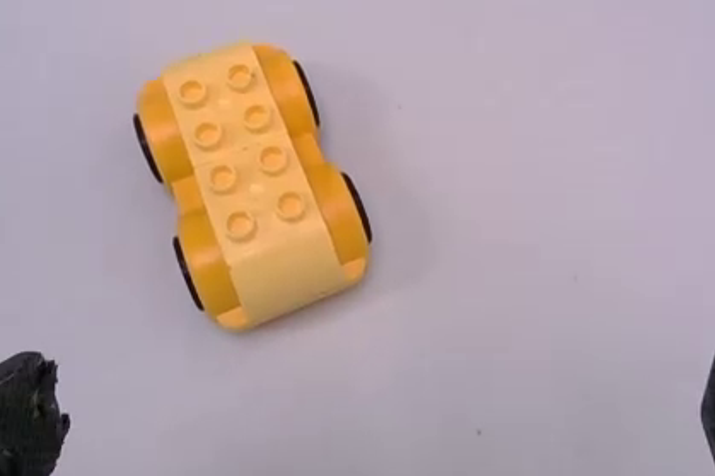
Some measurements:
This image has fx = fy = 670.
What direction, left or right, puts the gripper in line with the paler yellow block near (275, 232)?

Left.

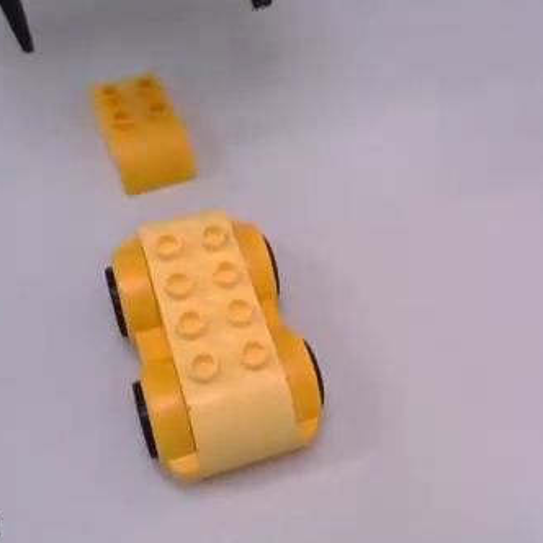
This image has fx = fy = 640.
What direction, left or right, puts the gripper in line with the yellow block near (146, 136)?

Left.

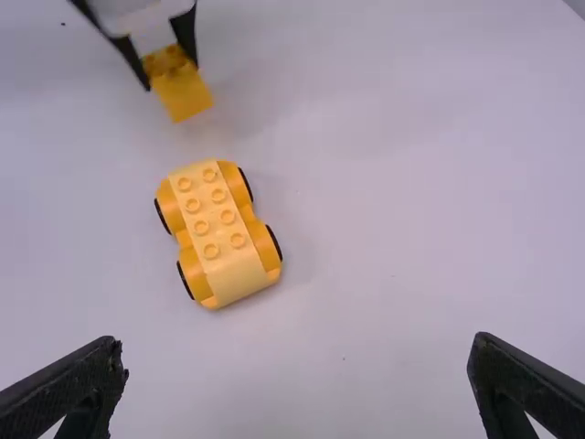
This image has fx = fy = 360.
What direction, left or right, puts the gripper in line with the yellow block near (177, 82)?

Left.

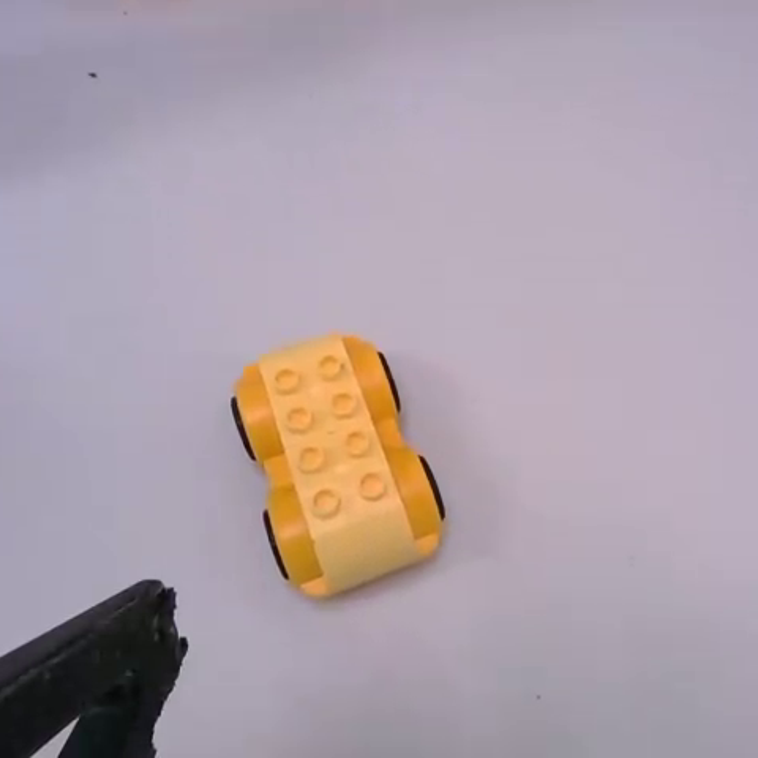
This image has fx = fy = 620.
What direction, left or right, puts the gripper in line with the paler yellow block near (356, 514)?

Left.

